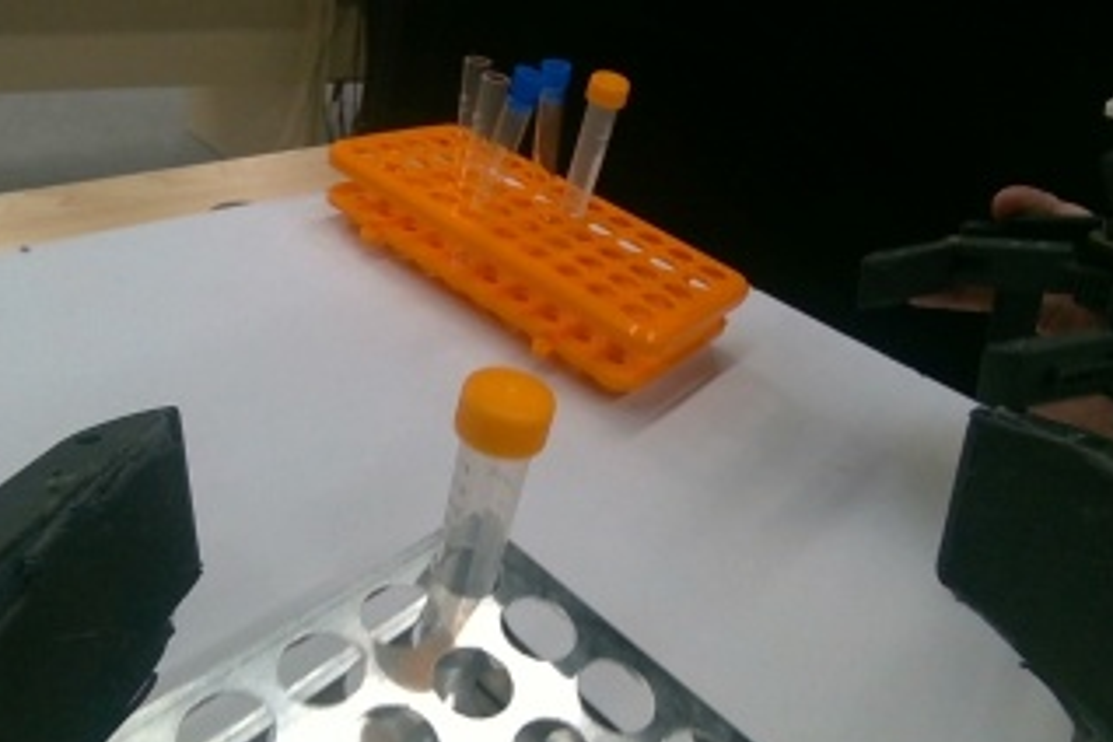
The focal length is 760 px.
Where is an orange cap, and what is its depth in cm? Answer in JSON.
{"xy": [505, 411], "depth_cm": 15.9}
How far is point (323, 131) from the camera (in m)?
1.88
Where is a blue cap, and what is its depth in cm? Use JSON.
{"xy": [554, 68], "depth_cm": 41.5}
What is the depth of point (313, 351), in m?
0.38
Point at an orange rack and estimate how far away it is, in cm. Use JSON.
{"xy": [617, 299], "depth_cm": 38.8}
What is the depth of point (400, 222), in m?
0.46
